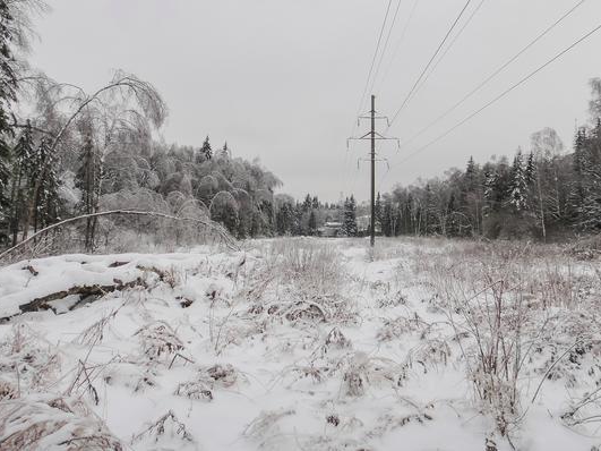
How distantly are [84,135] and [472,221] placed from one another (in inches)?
1752

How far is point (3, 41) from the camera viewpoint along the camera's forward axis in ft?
29.2

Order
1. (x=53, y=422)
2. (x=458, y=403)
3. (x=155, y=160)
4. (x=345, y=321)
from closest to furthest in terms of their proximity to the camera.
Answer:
(x=53, y=422) < (x=458, y=403) < (x=345, y=321) < (x=155, y=160)

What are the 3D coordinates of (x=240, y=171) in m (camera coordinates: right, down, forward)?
(-6.21, -5.56, 34.92)

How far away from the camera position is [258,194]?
37664 millimetres

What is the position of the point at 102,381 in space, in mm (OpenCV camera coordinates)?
(-1200, 943, 2047)

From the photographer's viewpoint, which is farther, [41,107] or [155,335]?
[41,107]

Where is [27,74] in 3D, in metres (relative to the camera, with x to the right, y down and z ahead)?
(-7.84, -4.34, 9.71)

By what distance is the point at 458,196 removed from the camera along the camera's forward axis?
1944 inches

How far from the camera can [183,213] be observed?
13.9m

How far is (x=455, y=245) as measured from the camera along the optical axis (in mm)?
14139

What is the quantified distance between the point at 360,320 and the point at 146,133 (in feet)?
28.9

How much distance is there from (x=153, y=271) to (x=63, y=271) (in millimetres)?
931

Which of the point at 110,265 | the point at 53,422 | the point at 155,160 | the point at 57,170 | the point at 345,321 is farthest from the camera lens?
the point at 155,160

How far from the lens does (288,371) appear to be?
2305 mm

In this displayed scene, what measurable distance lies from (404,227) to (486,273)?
64391 mm

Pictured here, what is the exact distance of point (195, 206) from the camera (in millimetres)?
14812

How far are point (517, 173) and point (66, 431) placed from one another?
4160 cm

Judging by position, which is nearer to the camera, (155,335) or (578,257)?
(155,335)

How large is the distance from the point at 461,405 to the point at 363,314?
236 centimetres

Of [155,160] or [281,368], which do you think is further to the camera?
[155,160]

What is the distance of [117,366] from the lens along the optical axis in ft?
7.07

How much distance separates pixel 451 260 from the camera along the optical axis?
29.0 feet
